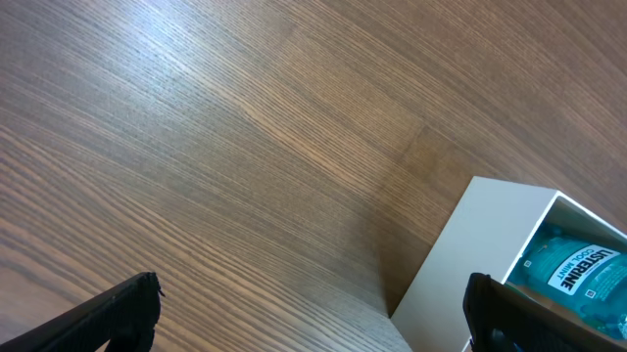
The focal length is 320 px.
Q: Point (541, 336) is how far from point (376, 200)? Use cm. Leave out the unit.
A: 26.9
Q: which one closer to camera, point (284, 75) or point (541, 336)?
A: point (541, 336)
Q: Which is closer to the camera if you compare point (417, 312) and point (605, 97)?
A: point (417, 312)
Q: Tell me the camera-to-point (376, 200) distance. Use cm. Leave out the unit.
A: 33.2
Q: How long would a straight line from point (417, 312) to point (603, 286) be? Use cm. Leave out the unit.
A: 15.0
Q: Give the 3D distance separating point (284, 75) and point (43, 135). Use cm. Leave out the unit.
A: 21.9
